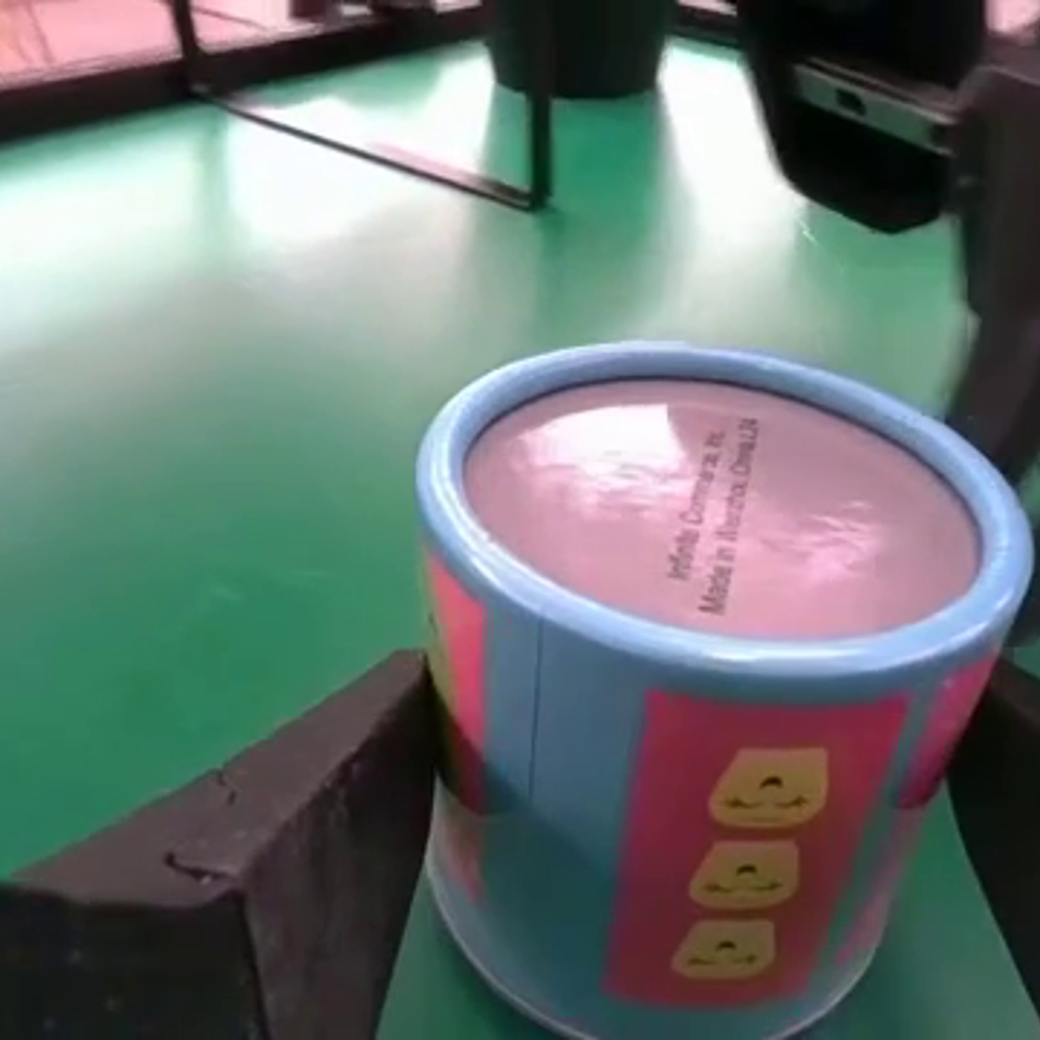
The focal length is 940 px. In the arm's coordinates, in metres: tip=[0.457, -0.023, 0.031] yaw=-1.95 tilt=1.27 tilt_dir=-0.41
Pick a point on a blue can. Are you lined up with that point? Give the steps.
Blue can: at (691, 778)
Going straight down, the gripper lands at: (692, 692)
Offset right in the picture: about -0.005 m
Offset up in the picture: about -0.026 m
Picture right, in the arm's axes = (cos(yaw), sin(yaw)) = (cos(-1.95), sin(-1.95)) = (-0.370, -0.929)
Picture up, in the arm's axes = (-sin(yaw), cos(yaw)) = (0.929, -0.370)
Move = offset right * picture right + offset up * picture up = -0.005 * (-0.370, -0.929) + (-0.026) * (0.929, -0.370) = (-0.022, 0.014) m
Target = tip + move = (0.457, -0.023) + (-0.022, 0.014) = (0.435, -0.009) m
Distance to move = sqrt((-0.022)^2 + 0.014^2) = 0.026 m
Lined up (within 0.02 m)? 0.026 >= 0.02, so no
